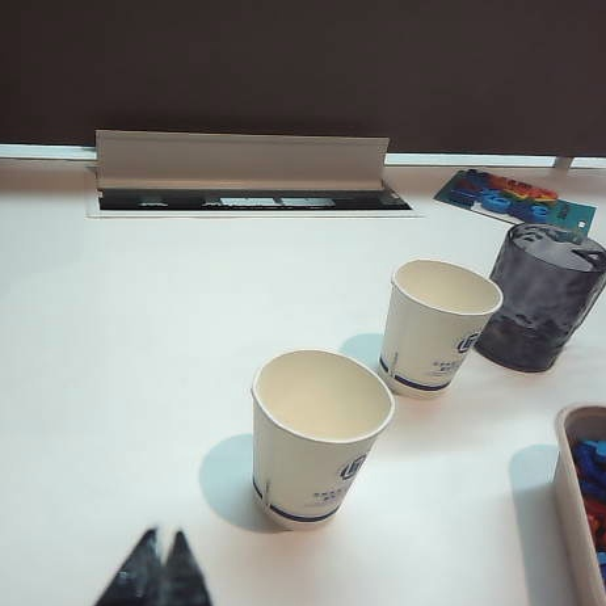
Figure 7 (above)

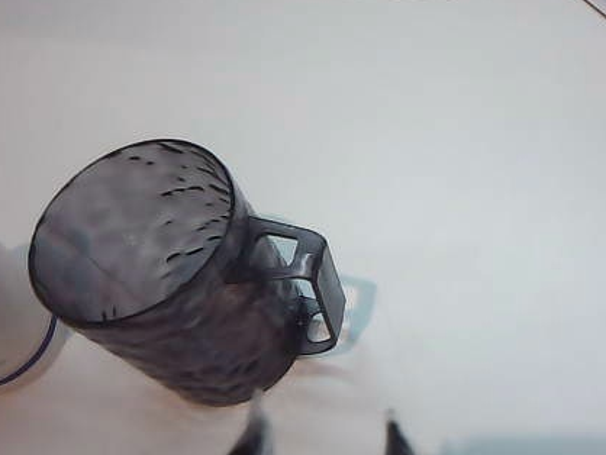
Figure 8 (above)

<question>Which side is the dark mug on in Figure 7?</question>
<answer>Right</answer>
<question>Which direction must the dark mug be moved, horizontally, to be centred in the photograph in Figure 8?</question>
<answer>Right</answer>
